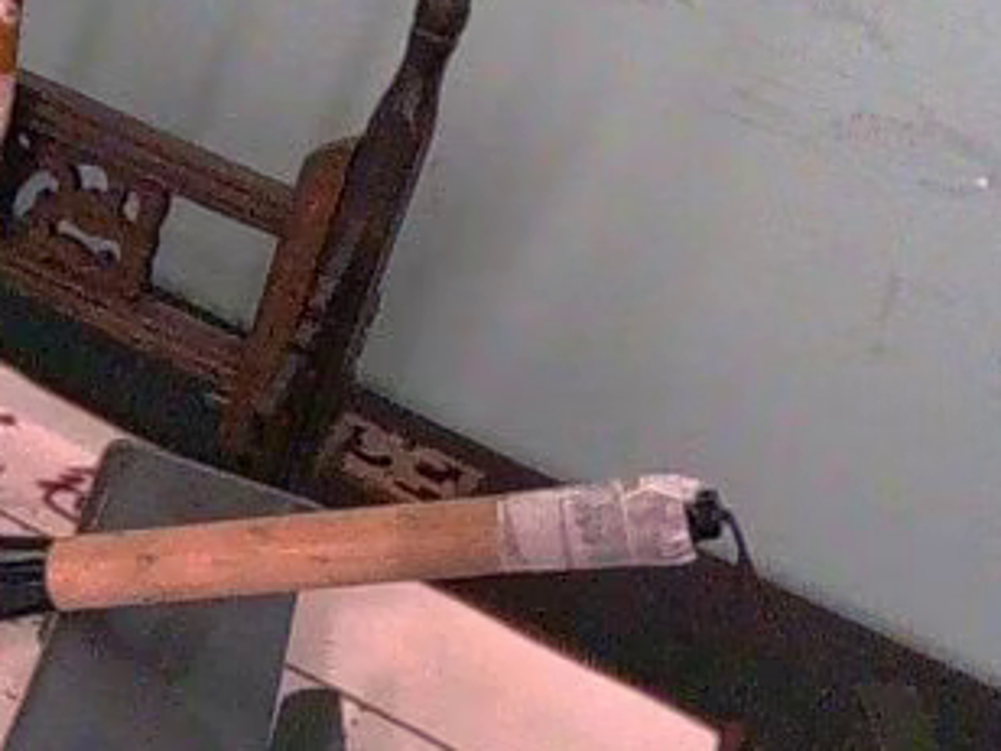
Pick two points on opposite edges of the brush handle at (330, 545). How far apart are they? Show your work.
True size ≈ 11.1 cm
Endpoints: (48, 567), (690, 518)
Apparent size = √((690 - 48)² + (567 - 518)²) = 644 px
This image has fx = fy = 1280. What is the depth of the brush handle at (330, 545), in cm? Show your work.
Depth = focal length × true size / apparent size = 1280 × 11.1 / 644 = 22.1 cm
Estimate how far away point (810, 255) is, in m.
0.41
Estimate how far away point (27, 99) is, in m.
0.32
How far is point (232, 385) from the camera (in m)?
0.32
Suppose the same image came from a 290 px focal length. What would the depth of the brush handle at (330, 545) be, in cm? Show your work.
Depth = focal length × true size / apparent size = 290 × 11.1 / 644 = 5.0 cm
